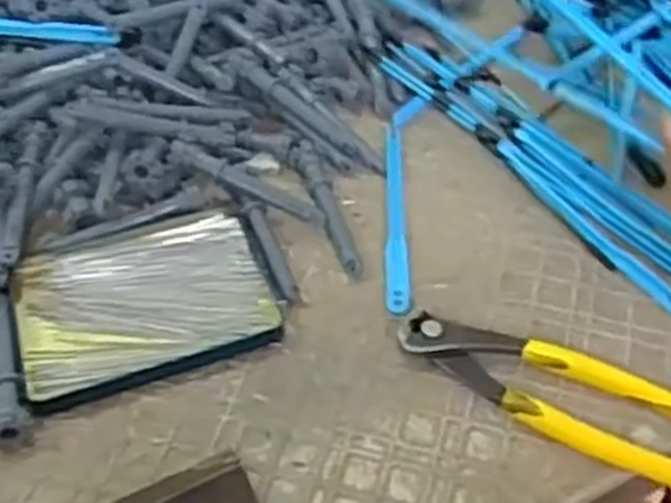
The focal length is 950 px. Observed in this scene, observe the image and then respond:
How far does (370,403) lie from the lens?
47.3 centimetres

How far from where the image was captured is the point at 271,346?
495mm

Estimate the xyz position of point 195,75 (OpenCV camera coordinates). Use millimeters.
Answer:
(-90, -115, 607)

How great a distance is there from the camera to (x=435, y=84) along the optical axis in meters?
0.62

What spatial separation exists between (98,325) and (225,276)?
71 millimetres

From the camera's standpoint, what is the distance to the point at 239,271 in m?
0.53

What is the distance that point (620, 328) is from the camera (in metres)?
0.50

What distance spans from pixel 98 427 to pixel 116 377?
0.03 m

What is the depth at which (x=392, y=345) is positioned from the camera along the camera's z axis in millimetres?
493

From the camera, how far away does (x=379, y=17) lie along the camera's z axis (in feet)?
2.13

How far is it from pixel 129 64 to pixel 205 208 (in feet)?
0.35

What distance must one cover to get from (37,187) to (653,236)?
34.5cm

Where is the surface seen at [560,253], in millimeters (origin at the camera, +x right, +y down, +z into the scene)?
(126, -1, 532)

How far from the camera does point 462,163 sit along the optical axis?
1.932 feet

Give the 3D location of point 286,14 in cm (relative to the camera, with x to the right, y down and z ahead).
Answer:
(-3.4, -16.6, 64.9)

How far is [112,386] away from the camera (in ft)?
1.58
